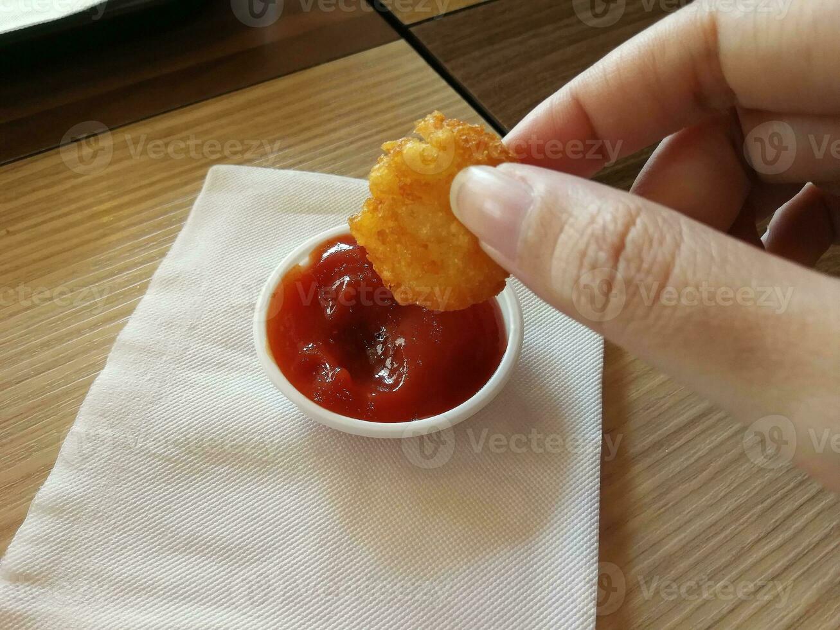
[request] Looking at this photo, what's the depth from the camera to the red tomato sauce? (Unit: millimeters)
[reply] 213mm
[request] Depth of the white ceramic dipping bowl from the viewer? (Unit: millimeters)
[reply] 193mm
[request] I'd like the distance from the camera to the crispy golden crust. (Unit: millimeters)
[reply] 189mm
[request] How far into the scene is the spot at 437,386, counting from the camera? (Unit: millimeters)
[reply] 201mm
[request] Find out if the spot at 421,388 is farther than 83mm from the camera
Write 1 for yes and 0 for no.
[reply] 1
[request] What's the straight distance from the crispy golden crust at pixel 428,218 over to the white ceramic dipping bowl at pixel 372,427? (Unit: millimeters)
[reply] 45mm
